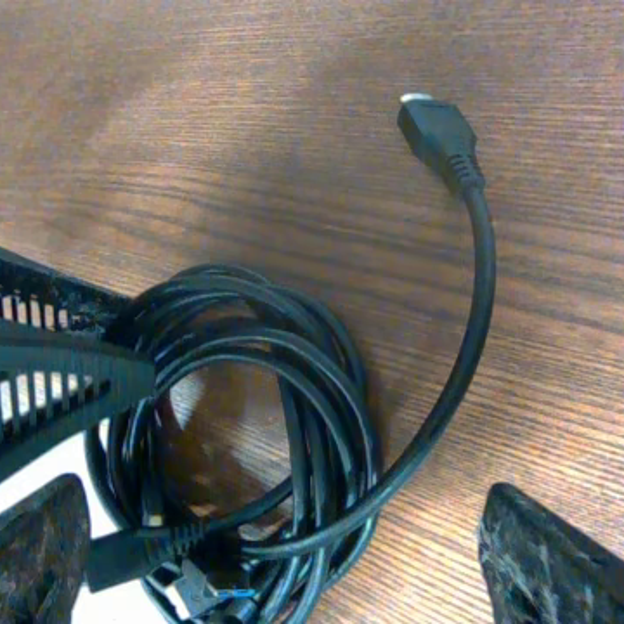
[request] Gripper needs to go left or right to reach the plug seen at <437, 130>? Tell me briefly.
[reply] The plug seen at <437, 130> is positioned to the gripper's right.
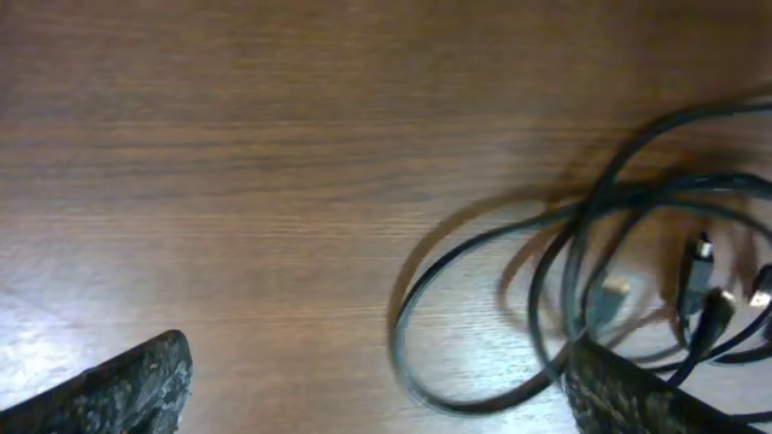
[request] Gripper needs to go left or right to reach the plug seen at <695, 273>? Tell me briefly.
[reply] The plug seen at <695, 273> is positioned to the gripper's right.
